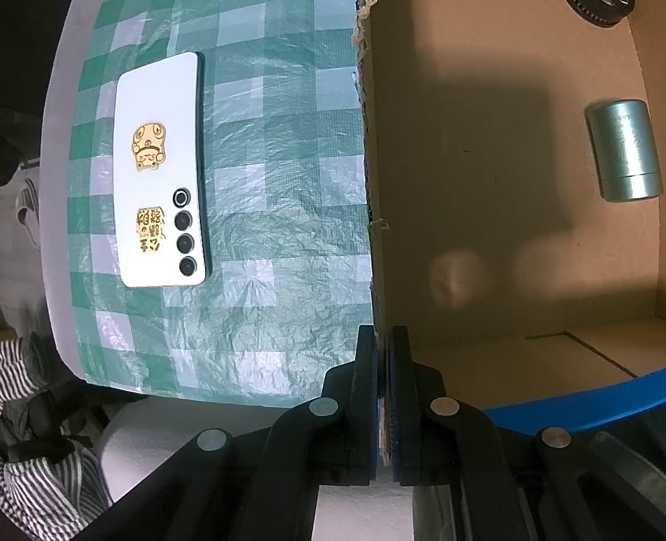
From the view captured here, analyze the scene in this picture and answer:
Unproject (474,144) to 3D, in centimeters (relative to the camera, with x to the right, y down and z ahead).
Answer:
(8.5, -7.6, 19.6)

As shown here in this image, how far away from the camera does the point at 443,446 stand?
7.2 cm

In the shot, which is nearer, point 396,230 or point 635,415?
point 635,415

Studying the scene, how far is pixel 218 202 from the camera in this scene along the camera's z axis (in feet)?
0.724

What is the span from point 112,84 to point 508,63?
29.2 cm

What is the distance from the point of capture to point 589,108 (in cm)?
18.1

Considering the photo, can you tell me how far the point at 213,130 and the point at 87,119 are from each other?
0.127m

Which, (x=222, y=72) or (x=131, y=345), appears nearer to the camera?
(x=222, y=72)

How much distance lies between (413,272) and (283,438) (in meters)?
0.156

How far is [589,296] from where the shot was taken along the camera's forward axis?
200 mm

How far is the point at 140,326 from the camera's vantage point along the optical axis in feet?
0.789

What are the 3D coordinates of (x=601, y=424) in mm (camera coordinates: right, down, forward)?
(100, 63, 102)

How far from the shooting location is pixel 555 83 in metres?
0.182

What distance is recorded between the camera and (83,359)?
25.3 cm

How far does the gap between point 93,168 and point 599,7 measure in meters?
0.398

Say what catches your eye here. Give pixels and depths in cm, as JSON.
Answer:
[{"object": "silver cylinder", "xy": [623, 148], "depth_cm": 15.4}, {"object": "white phone", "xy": [162, 172], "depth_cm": 21.7}]

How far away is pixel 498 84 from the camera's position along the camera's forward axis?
0.617 ft
